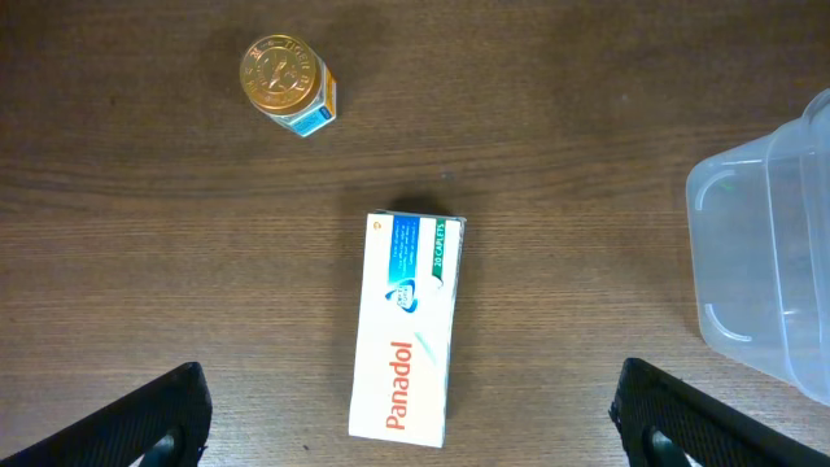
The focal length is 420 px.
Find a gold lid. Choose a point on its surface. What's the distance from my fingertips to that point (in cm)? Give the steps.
Where the fingertips would meet: pixel (411, 384), depth ≈ 9.5 cm
Gold lid: pixel (278, 70), depth ≈ 20.8 cm
Forward = object depth − fingertip depth = 20.8 − 9.5 = 11.3 cm
Right of the fingertips ≈ -6.7 cm
Down from the fingertips ≈ -11.5 cm
Distance = √(forward² + right² + down²) = √(11.3² + (-6.7)² + (-11.5)²) = 17.5 cm
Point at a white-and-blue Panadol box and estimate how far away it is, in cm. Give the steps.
Pixel: (413, 240)
Edge pixels: (394, 440), (416, 214)
Span in the image = √((416 − 394)² + (440 − 214)²) = 227 px
Physical span ≈ 12.0 cm
Distance = focal length × physical span / span in the image = 420 × 12.0 / 227 = 22.2 cm
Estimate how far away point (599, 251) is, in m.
0.25
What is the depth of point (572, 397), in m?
0.25
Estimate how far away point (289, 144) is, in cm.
25.9
